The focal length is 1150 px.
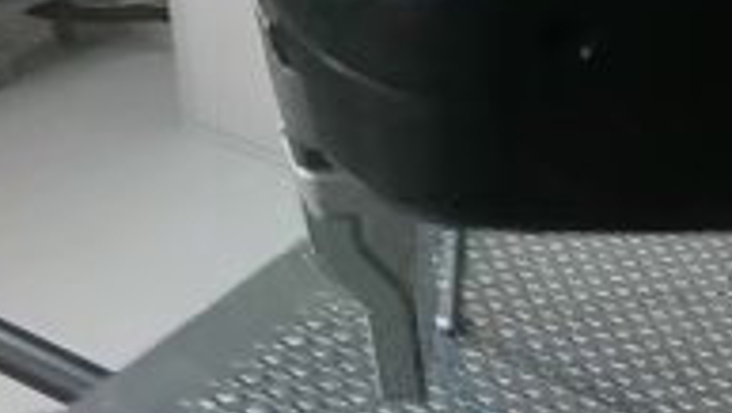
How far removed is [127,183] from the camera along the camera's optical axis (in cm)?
211.2

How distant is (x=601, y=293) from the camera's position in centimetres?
73.0

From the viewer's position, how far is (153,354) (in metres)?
0.683

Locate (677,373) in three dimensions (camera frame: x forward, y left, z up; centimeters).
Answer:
(66.2, -18.3, -9.8)

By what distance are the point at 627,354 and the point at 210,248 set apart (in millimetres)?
1335

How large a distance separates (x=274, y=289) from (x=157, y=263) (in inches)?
47.83

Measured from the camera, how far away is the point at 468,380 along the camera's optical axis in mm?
661

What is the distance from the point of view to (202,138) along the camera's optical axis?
225.0cm

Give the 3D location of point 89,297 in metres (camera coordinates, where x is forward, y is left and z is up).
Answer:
(1.847, 0.417, -0.142)

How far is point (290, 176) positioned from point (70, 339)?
533 mm

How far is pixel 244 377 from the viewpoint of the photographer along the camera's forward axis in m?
0.665

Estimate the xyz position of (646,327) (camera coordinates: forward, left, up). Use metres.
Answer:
(0.699, -0.173, -0.074)

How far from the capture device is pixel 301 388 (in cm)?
65.7

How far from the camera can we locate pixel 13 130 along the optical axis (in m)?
2.263

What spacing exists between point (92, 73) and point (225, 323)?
1.836m

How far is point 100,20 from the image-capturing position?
247.5 cm

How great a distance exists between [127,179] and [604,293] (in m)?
1.510
